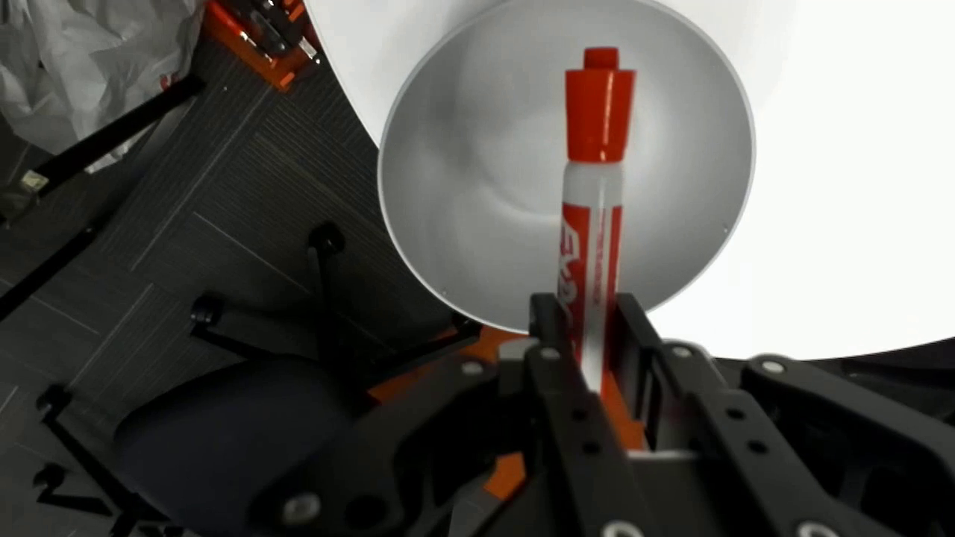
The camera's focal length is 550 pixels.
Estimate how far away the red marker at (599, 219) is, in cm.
15.3
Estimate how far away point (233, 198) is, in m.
1.130
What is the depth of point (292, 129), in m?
1.041
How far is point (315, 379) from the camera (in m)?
0.794
